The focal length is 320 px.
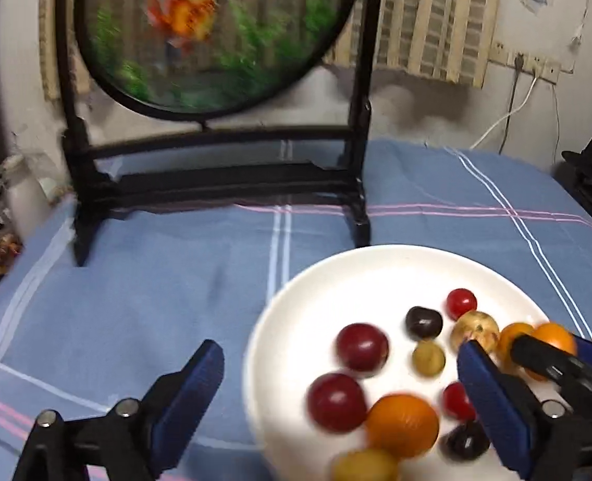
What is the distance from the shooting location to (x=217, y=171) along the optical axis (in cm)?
36.1

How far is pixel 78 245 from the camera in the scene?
0.316 metres

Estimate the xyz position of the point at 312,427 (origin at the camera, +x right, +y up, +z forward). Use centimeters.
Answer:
(0.7, -12.3, 18.5)

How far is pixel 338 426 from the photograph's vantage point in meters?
0.163

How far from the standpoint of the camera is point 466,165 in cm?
47.3

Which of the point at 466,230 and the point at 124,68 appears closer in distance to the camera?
the point at 124,68

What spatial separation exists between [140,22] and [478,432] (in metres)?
0.450

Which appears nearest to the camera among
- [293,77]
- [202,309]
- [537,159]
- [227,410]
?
[227,410]

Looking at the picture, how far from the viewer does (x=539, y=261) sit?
0.298 meters

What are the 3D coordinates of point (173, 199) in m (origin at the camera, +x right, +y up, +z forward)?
(-0.150, 0.050, 0.369)

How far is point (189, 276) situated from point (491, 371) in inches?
10.66

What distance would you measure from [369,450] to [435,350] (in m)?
0.097

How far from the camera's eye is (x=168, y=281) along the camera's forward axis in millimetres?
293

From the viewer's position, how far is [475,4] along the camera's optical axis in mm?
604

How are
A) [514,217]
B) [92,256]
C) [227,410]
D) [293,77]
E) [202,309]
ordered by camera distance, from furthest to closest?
[514,217] > [92,256] > [293,77] > [202,309] > [227,410]

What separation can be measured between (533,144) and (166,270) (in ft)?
4.174

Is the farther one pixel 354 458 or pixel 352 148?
pixel 352 148

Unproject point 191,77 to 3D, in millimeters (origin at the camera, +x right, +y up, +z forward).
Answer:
(-113, 168, 290)

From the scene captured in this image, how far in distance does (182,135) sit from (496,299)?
360mm

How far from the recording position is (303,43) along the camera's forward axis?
27.5cm

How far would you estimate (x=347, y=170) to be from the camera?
363mm

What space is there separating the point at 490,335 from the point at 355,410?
0.406ft

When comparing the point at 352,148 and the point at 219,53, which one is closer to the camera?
the point at 219,53
